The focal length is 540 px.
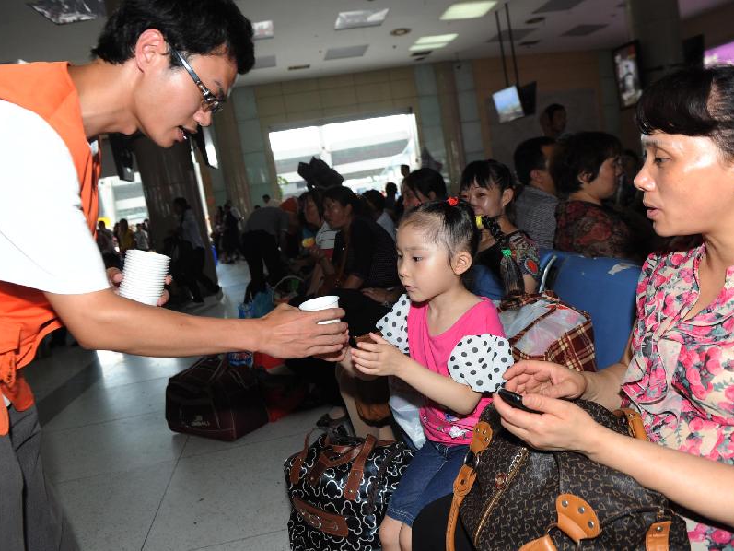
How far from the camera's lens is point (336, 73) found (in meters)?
16.1

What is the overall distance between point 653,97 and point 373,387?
71.2 inches

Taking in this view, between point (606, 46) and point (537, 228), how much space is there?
56.9 ft

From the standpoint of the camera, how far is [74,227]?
3.80 ft

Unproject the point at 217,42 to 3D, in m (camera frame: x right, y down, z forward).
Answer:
(-0.41, -0.63, 1.47)

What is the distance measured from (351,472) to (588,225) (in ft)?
6.29

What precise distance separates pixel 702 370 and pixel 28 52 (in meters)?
12.0

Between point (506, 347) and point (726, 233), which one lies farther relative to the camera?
point (506, 347)

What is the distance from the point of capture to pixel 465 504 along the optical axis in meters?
1.37

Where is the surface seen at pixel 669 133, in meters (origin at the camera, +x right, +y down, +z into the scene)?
(0.70, -0.33, 1.25)

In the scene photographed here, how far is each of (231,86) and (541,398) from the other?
49.0 inches

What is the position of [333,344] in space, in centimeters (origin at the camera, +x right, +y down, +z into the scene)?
(-10, 20, 161)

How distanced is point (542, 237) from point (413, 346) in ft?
6.47

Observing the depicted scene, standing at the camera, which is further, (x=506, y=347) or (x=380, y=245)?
(x=380, y=245)

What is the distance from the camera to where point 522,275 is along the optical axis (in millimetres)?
2585

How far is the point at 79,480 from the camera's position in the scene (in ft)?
11.0

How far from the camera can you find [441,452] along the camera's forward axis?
1879 mm

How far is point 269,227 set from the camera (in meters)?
8.86

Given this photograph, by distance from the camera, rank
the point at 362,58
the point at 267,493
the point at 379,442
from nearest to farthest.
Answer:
the point at 379,442 → the point at 267,493 → the point at 362,58

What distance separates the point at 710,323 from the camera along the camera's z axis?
1223 millimetres

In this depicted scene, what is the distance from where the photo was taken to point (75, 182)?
3.93 feet

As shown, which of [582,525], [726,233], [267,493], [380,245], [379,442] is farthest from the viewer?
[380,245]

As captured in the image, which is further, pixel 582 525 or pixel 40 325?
pixel 40 325
